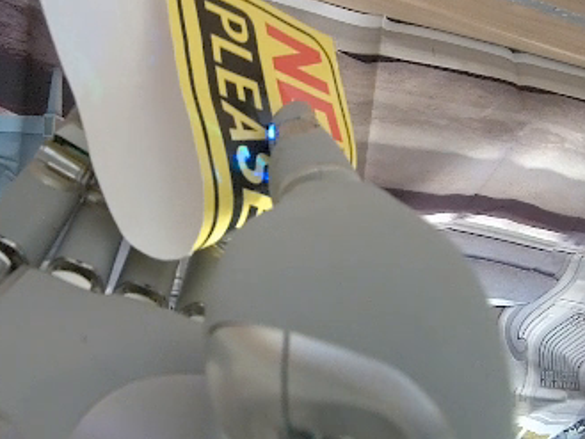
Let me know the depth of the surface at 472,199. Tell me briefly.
The camera is 71.8 centimetres from the surface at 472,199.
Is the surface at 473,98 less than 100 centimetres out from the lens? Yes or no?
yes
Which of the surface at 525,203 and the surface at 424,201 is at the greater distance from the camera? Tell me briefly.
The surface at 525,203 is deeper.
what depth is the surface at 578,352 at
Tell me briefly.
That's 106.0 centimetres.
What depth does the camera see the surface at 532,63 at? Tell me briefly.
The camera is 69.7 centimetres from the surface at 532,63.
